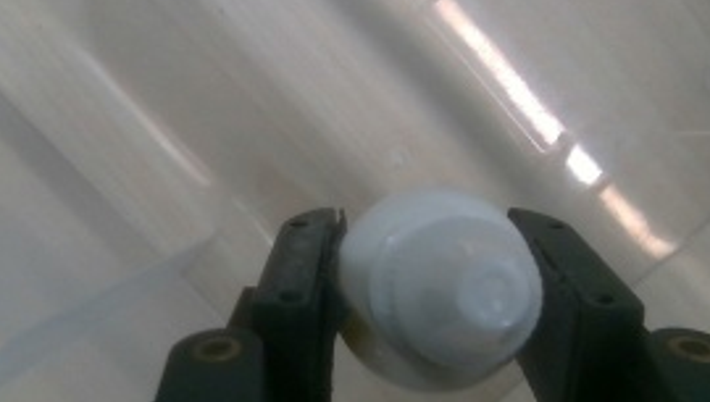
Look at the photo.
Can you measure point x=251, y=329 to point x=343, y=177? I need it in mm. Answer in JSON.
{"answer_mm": 92}

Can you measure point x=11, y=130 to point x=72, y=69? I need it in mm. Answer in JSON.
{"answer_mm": 25}

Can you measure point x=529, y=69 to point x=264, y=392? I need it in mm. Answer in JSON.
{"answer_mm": 124}

